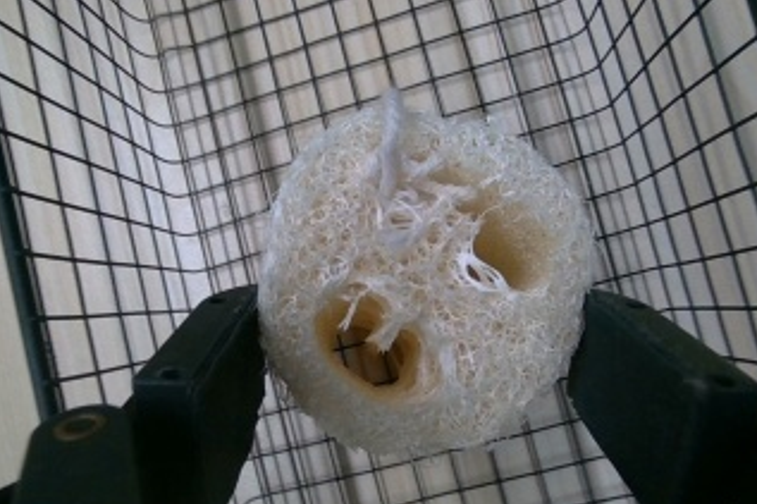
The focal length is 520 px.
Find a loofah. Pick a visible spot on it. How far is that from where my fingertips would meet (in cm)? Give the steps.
Where the fingertips would meet: at (407, 321), depth ~ 11.2 cm
Loofah: at (426, 280), depth ~ 8.5 cm
Ahead = object depth - fingertip depth = 8.5 - 11.2 = -2.7 cm
Right of the fingertips ~ 0.1 cm
Down from the fingertips ~ -0.9 cm
Straight-line distance = sqrt(ahead**2 + right**2 + down**2) = sqrt((-2.7)**2 + 0.1**2 + (-0.9)**2) = 2.8 cm
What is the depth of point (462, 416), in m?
0.085
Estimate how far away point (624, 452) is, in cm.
8.2
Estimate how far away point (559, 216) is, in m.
0.086
